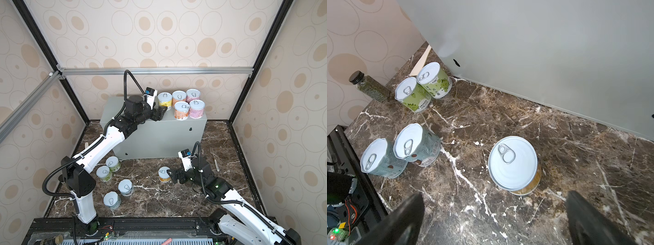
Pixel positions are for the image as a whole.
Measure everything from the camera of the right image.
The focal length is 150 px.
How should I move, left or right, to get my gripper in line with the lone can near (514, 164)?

right

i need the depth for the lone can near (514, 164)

22.8 centimeters

